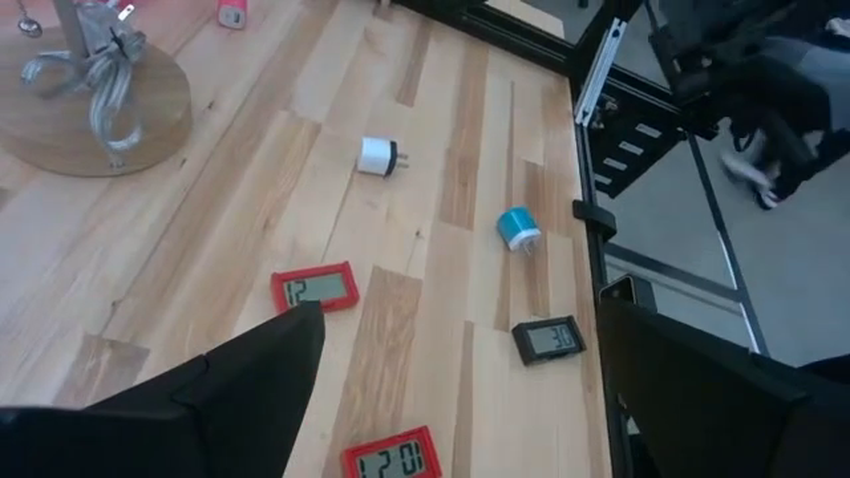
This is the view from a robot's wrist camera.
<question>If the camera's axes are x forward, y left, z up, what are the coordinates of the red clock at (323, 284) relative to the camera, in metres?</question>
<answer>(0.345, 0.084, -0.033)</answer>
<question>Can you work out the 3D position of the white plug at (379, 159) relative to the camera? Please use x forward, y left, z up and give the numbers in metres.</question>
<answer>(0.425, 0.048, 0.083)</answer>
